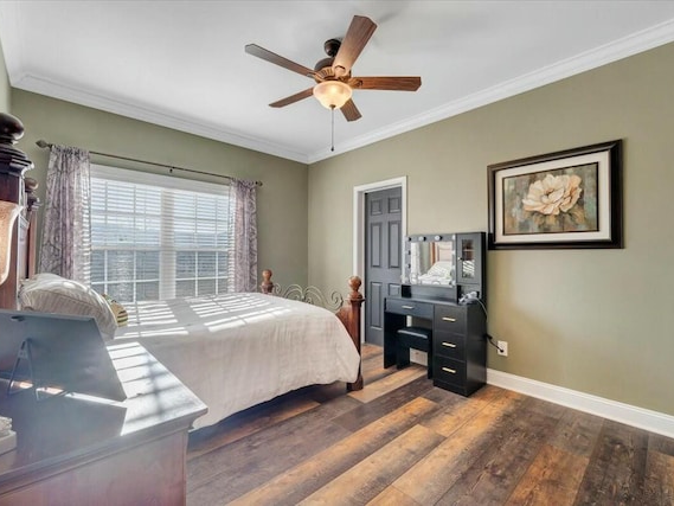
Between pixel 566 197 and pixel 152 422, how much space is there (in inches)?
119

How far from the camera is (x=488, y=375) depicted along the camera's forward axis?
119 inches

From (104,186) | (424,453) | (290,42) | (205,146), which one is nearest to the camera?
(424,453)

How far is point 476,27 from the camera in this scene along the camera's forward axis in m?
2.20

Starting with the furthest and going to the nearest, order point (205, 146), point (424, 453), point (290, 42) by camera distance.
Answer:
1. point (205, 146)
2. point (290, 42)
3. point (424, 453)

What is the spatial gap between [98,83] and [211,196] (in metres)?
1.49

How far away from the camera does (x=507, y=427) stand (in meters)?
2.27

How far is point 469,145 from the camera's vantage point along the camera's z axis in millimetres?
3175

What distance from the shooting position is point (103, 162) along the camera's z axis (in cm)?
338

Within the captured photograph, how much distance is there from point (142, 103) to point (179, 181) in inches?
33.2

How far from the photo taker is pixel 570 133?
8.44 ft

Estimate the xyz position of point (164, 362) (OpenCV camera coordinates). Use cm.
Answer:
(-98, 62, 188)

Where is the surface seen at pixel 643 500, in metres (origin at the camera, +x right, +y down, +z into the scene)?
(1.52, 1.22, 1.58)

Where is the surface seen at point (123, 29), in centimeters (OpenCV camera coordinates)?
(-147, -155, 230)

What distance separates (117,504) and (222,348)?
1.41 metres

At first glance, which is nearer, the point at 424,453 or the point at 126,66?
the point at 424,453

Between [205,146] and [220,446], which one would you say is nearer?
[220,446]

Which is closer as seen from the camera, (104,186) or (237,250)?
(104,186)

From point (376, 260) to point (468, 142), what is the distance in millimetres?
1792

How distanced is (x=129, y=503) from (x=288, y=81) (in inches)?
119

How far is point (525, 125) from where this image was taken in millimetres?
2811

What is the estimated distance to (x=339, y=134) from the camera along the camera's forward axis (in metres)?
4.20

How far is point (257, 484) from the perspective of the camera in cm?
173
